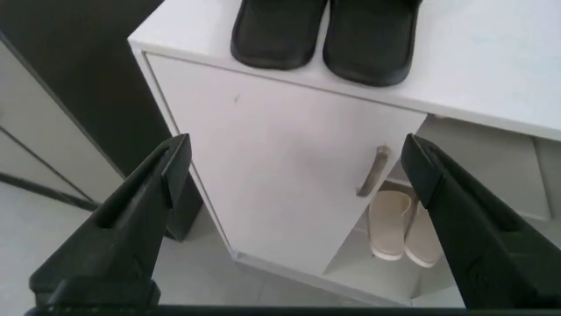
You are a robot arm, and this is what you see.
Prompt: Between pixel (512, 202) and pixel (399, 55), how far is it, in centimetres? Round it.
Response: 39 centimetres.

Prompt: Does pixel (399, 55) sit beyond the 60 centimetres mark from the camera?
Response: No.

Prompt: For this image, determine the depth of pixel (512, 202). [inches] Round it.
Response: 19 inches.

